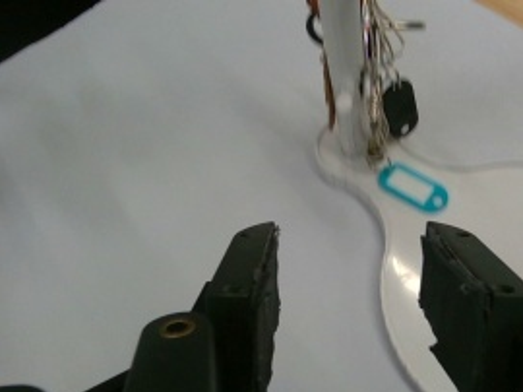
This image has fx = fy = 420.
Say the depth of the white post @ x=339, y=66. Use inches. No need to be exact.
Approximately 9 inches

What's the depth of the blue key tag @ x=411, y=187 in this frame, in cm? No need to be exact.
Approximately 28 centimeters

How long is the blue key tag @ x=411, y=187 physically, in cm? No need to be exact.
Approximately 5 centimeters

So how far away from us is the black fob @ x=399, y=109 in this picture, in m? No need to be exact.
Approximately 0.28 meters

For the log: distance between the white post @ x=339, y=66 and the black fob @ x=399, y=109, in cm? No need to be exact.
Approximately 7 centimeters

